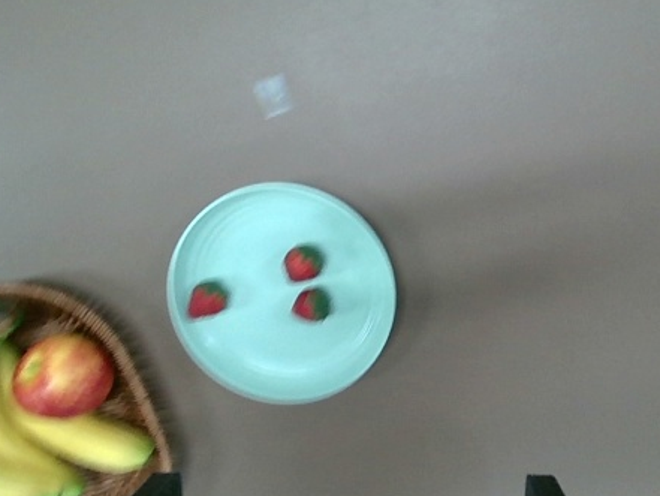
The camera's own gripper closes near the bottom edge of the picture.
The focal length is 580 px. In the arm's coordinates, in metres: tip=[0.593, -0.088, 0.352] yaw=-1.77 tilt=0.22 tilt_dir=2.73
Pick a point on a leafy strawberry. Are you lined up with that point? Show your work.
Leafy strawberry: pixel (313, 304)
Spot straight below the gripper: (398, 217)
Gap right in the image ≈ -0.074 m
Gap up in the image ≈ -0.070 m
Image right, in the arm's axes = (cos(yaw), sin(yaw)) = (cos(-1.77), sin(-1.77)) = (-0.198, -0.980)
Image up, in the arm's axes = (-sin(yaw), cos(yaw)) = (0.980, -0.198)
Move = gap right × image right + gap up × image up = -0.074 × (-0.198, -0.980) + (-0.070) × (0.980, -0.198) = (-0.054, 0.086) m
Goal = tip + move = (0.593, -0.088) + (-0.054, 0.086) = (0.539, -0.002) m
Distance to move = √((-0.054)² + 0.086²) = 0.102 m
Lined up (within 0.02 m)? 0.102 ≥ 0.02, so no
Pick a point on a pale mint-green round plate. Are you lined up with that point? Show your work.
Pale mint-green round plate: pixel (276, 357)
Spot straight below the gripper: (398, 217)
Gap right in the image ≈ -0.115 m
Gap up in the image ≈ -0.129 m
Image right, in the arm's axes = (cos(yaw), sin(yaw)) = (cos(-1.77), sin(-1.77)) = (-0.198, -0.980)
Image up, in the arm's axes = (-sin(yaw), cos(yaw)) = (0.980, -0.198)
Move = gap right × image right + gap up × image up = -0.115 × (-0.198, -0.980) + (-0.129) × (0.980, -0.198) = (-0.104, 0.138) m
Goal = tip + move = (0.593, -0.088) + (-0.104, 0.138) = (0.489, 0.050) m
Distance to move = √((-0.104)² + 0.138²) = 0.173 m
Lined up (within 0.02 m)? 0.173 ≥ 0.02, so no
